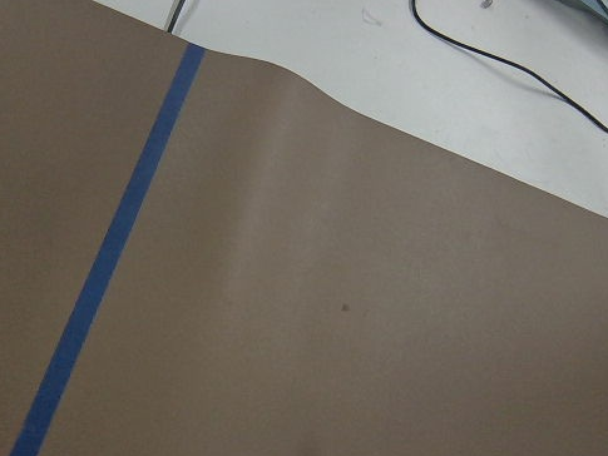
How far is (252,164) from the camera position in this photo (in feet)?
1.028

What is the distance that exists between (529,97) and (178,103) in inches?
14.31

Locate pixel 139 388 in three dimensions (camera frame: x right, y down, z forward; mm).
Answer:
(-73, 72, 260)

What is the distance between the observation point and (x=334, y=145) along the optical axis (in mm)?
334

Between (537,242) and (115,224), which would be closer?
(115,224)

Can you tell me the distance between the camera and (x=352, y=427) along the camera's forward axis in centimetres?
28.6

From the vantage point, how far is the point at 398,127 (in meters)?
0.485

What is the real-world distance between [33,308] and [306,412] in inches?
5.29

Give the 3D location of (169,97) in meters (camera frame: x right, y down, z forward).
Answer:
(-0.072, -0.070, 0.311)

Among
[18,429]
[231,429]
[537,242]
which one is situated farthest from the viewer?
[537,242]

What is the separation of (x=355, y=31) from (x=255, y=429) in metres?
0.356

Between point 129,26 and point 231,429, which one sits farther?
point 129,26

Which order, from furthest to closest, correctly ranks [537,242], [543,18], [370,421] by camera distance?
[543,18] → [537,242] → [370,421]

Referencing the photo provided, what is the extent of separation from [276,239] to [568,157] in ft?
1.146

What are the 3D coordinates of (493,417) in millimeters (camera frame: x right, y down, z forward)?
(100, 100, 311)

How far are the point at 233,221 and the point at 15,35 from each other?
14.7 centimetres

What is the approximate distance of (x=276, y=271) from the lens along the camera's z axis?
299 millimetres

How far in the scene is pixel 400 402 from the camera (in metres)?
0.297

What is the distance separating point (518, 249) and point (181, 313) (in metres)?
0.203

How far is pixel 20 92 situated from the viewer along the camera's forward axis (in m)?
0.287

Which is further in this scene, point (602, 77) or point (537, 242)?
point (602, 77)

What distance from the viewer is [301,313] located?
296 mm

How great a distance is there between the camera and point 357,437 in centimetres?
28.5
